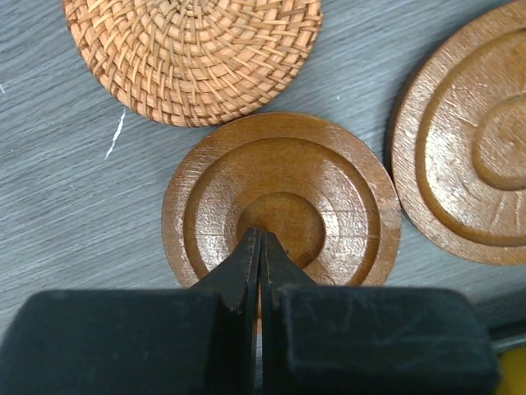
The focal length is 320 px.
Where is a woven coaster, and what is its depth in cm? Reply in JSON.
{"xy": [186, 62], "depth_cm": 13.5}
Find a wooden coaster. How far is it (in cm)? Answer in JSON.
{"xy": [459, 146], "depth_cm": 13.5}
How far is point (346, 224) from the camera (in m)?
0.148
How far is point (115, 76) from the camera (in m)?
0.137
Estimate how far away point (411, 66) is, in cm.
13.5
